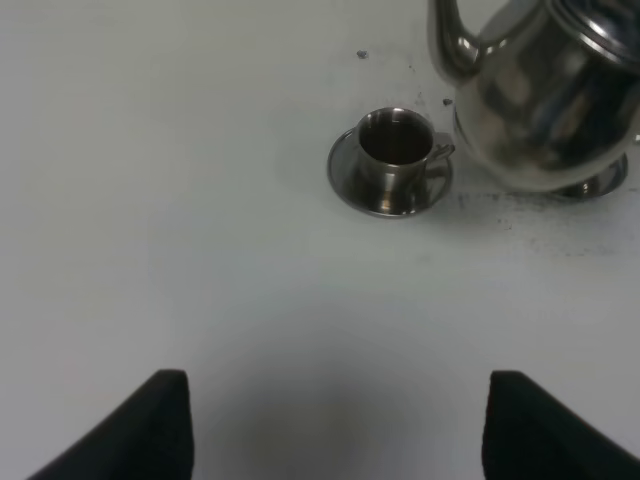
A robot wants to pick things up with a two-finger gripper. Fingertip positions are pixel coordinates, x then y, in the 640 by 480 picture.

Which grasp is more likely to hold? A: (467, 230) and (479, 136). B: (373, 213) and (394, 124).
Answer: B

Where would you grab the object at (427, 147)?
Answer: [[331, 157], [451, 181]]

